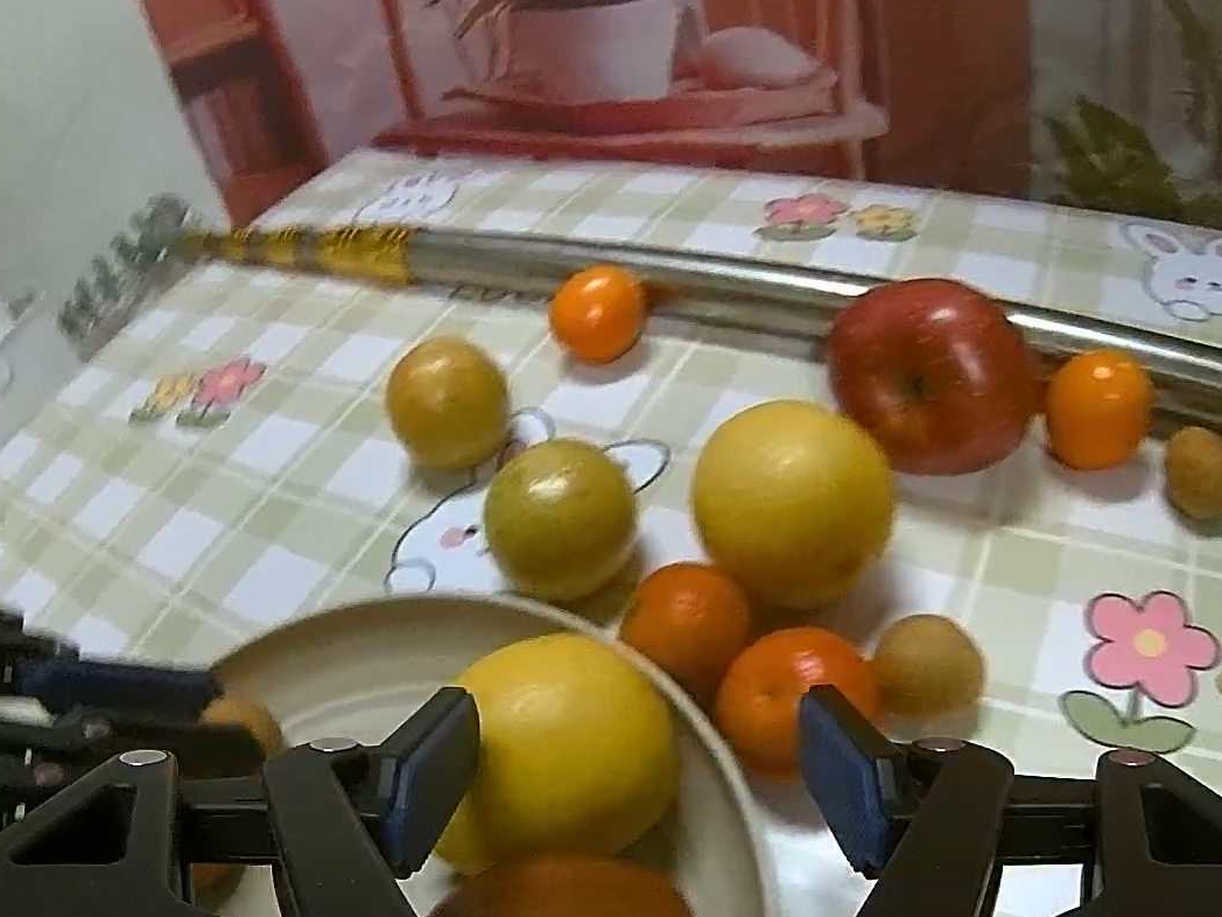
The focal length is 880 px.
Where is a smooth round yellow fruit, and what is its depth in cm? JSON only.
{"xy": [792, 491], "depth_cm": 22.6}
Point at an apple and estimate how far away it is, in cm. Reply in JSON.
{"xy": [927, 361], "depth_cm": 24.6}
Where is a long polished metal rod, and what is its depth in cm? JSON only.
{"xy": [1219, 386], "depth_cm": 24.7}
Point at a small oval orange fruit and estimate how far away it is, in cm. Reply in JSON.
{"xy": [1096, 392], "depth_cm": 24.6}
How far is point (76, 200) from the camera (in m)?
1.142
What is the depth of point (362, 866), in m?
0.070
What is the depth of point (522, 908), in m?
0.149
